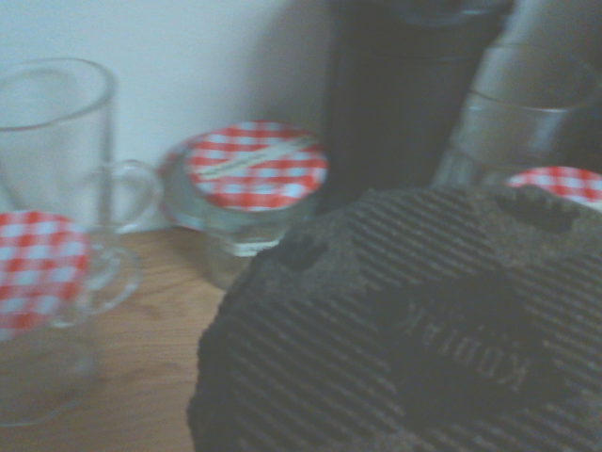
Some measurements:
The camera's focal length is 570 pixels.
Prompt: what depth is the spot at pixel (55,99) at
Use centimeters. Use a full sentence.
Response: The camera sees the spot at pixel (55,99) at a depth of 34.6 cm.

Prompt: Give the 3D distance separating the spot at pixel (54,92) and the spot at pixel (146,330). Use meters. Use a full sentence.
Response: Going straight from the spot at pixel (54,92) to the spot at pixel (146,330) covers 0.160 m.

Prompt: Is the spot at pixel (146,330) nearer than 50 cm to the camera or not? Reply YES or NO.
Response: YES

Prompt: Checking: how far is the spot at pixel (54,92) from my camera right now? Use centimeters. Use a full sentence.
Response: The z-distance from the camera to the spot at pixel (54,92) is 34.6 cm.

